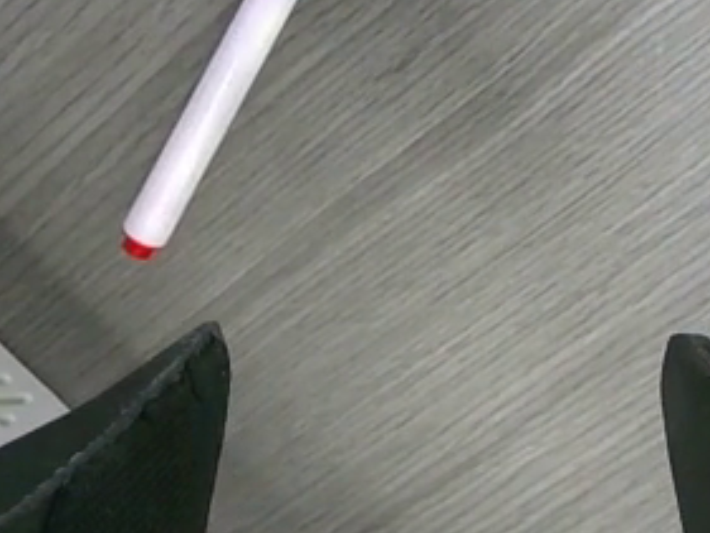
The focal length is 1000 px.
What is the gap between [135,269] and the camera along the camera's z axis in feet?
0.760

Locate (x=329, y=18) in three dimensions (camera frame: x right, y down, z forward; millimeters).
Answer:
(-5, -51, 204)

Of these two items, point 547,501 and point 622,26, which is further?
point 547,501

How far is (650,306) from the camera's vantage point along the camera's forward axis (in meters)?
0.221

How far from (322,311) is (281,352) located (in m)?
0.014

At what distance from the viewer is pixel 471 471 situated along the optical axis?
24.3cm

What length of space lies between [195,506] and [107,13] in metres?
0.117

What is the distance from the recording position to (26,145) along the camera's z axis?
0.732 ft

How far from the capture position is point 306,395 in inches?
9.45

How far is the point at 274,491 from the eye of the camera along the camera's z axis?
0.826 feet

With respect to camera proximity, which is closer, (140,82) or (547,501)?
(140,82)

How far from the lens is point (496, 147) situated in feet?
0.691

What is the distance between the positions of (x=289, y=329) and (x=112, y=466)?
133 mm

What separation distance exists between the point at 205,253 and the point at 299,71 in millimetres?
47

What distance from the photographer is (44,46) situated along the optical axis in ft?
0.702

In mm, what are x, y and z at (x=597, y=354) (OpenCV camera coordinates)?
(57, 21, 227)

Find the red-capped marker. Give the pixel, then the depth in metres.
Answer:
[261, 39], 0.199 metres

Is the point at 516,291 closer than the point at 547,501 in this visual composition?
Yes
